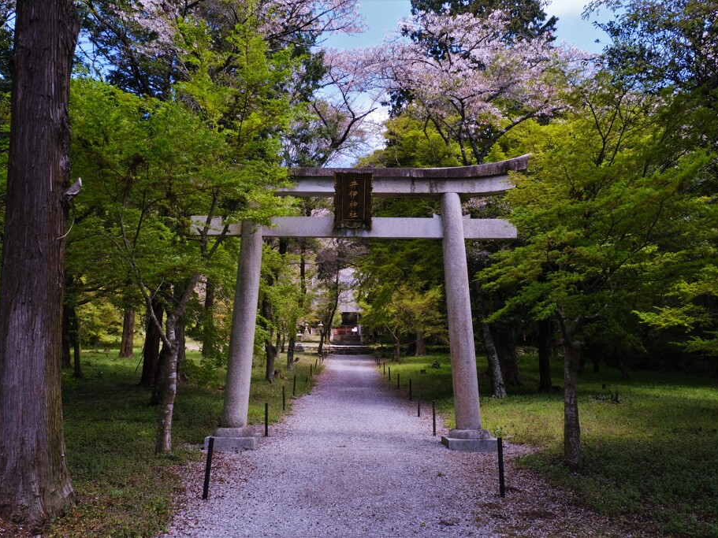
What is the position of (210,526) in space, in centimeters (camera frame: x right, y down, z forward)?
(-166, 287, 505)

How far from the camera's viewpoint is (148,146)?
6177 millimetres

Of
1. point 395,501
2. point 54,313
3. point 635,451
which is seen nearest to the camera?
point 54,313

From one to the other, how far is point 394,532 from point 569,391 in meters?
3.87

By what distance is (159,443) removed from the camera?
7.56 m

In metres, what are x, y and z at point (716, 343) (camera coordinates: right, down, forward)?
(6.67, 1.40, 8.65)

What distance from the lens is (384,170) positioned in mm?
9810

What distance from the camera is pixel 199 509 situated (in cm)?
555

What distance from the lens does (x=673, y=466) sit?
7.06 m

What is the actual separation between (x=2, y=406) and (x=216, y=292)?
9.29m

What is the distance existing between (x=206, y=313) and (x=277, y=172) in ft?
16.9

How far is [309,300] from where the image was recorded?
22.7 m

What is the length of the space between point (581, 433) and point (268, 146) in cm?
857

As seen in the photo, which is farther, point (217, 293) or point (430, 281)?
point (430, 281)

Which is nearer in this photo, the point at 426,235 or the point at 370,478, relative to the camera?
the point at 370,478

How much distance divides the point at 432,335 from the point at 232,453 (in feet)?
82.7

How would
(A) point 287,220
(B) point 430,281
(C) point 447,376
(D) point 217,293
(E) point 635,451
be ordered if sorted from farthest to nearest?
1. (C) point 447,376
2. (B) point 430,281
3. (D) point 217,293
4. (A) point 287,220
5. (E) point 635,451

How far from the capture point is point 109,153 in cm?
632

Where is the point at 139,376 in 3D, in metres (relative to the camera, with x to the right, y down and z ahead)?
(-8.44, 4.15, 17.38)

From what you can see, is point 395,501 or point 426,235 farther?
point 426,235

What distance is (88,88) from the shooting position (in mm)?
6415

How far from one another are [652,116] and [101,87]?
914 centimetres

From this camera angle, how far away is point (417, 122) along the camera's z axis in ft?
55.2
